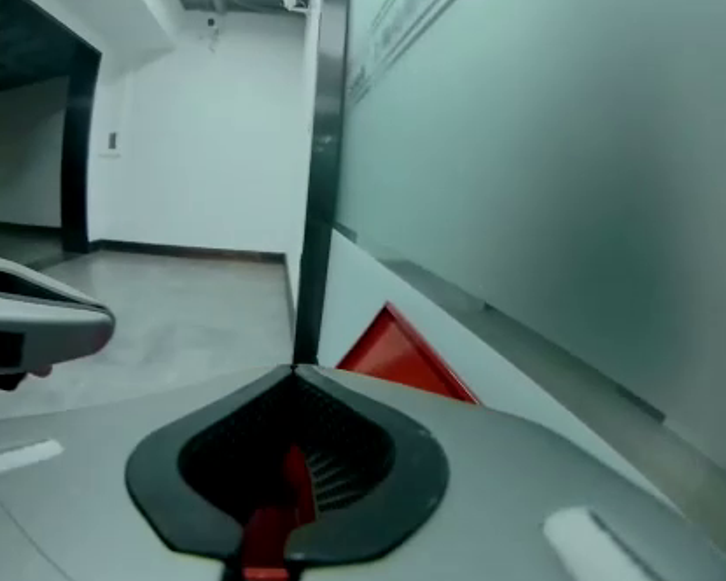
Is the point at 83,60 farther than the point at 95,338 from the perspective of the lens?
Yes

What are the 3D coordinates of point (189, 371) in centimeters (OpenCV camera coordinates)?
(-83.2, 45.2, 114.3)

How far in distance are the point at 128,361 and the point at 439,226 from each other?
1541 mm

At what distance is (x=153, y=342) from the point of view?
1.245 metres

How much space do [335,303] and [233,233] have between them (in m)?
2.421

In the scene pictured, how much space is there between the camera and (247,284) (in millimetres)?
2283

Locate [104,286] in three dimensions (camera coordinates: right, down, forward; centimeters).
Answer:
(-222.0, 8.4, 162.3)

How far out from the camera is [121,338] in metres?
1.164

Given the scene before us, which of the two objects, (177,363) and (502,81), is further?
(177,363)

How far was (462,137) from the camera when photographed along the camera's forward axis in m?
0.322

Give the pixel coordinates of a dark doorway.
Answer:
(30, 147)

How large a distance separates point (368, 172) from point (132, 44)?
391.3cm

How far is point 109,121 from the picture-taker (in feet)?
6.003

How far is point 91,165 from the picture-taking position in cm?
193.8

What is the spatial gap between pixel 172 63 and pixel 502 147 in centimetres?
381.9

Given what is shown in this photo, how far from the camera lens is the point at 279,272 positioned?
8.819 feet

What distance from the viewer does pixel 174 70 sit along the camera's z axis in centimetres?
189.9

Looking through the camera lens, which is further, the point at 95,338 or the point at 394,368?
the point at 394,368
